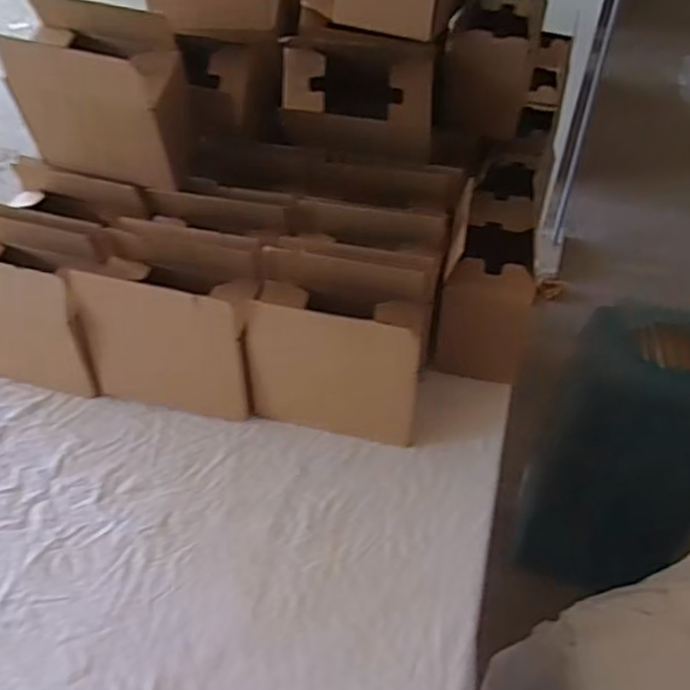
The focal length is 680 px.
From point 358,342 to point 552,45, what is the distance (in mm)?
1227

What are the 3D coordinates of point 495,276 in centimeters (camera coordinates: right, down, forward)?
(22.1, -10.1, 100.1)

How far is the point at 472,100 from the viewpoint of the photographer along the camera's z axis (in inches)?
48.71

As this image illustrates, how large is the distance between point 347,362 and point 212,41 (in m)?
0.584

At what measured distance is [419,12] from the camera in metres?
1.023

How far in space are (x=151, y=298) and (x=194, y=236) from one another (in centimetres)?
12.6

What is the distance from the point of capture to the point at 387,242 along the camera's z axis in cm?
104.8

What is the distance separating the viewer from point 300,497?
907 millimetres

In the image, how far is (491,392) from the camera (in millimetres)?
1087

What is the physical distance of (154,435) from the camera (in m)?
0.977

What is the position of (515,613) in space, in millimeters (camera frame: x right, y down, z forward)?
(400, 631, 1605)

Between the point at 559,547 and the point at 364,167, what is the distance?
3.143 feet

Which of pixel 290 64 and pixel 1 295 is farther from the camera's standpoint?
pixel 290 64

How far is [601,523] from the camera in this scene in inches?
57.49

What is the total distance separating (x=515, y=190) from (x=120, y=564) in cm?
87.3

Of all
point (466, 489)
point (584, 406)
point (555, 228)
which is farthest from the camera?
point (555, 228)

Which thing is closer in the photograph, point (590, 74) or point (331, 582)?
point (331, 582)

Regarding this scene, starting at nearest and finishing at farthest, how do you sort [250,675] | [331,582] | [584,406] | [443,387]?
[250,675]
[331,582]
[443,387]
[584,406]

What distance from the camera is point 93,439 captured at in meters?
0.973

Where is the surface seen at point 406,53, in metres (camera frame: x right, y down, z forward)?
(0.093, -0.446, 1.043)

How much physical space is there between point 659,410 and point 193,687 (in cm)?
102.9

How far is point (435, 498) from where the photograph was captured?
2.984 ft

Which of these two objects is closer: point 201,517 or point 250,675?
point 250,675
